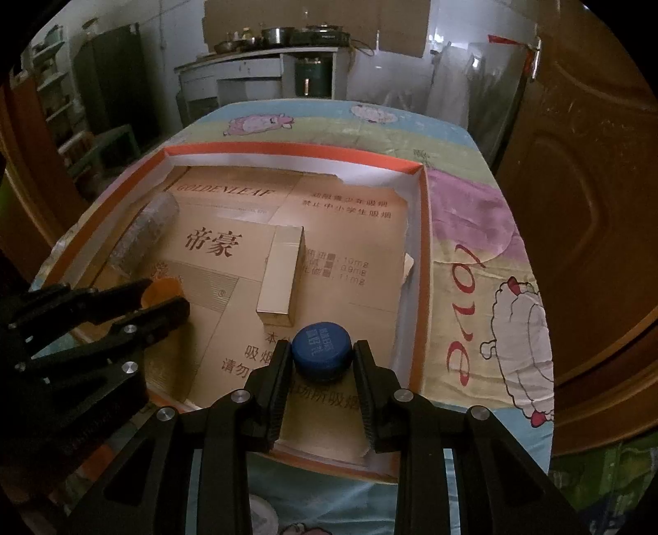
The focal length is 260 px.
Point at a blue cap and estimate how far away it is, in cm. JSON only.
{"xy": [323, 346], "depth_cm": 11.5}
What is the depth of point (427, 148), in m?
0.30
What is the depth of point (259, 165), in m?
0.24
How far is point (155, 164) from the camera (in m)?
0.23
